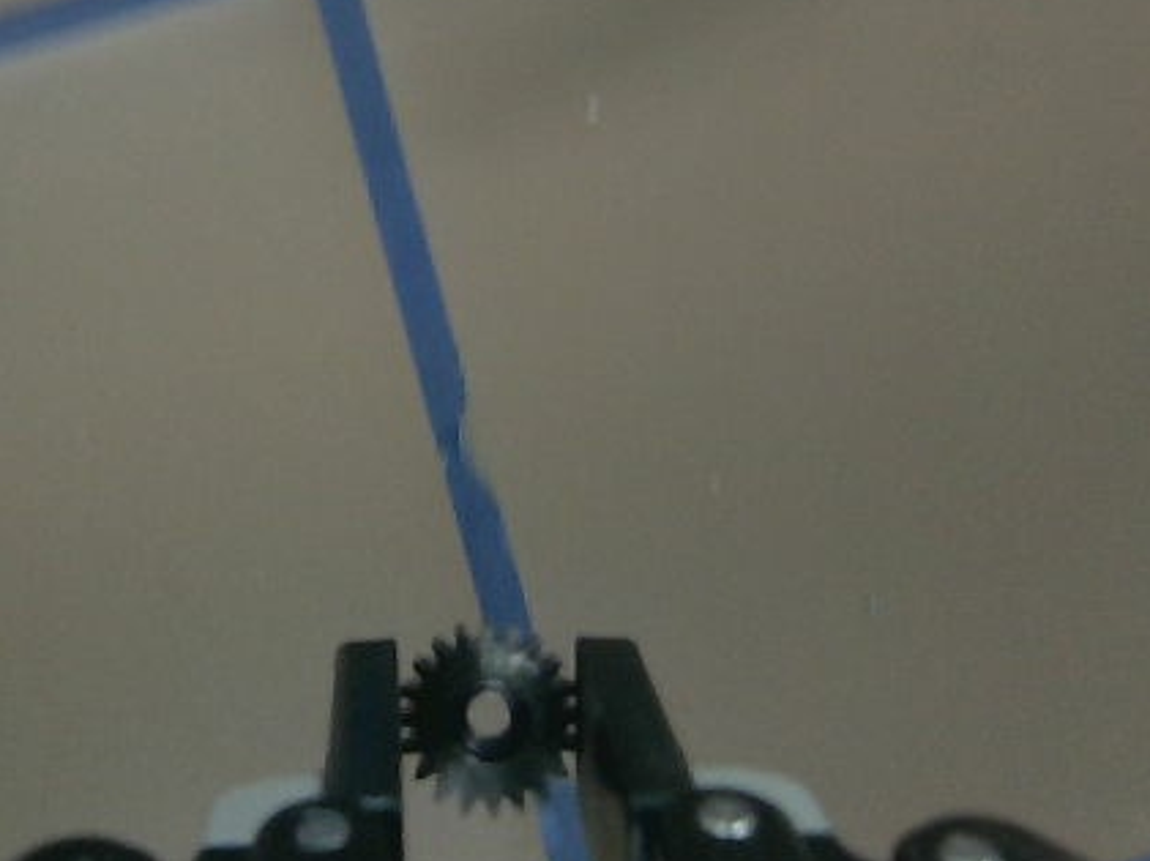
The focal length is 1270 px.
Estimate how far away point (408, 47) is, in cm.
28.5
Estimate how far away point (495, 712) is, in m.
0.147
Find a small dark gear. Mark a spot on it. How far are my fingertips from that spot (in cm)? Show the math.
Where the fingertips would meet: pixel (486, 722), depth ≈ 16.0 cm
Small dark gear: pixel (487, 750), depth ≈ 13.7 cm
Forward = object depth - fingertip depth = 13.7 - 16.0 = -2.3 cm
Right of the fingertips ≈ -0.2 cm
Down from the fingertips ≈ -0.5 cm
Distance = sqrt(forward^2 + right^2 + down^2) = sqrt((-2.3)^2 + (-0.2)^2 + (-0.5)^2) = 2.4 cm
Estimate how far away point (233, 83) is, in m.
0.287
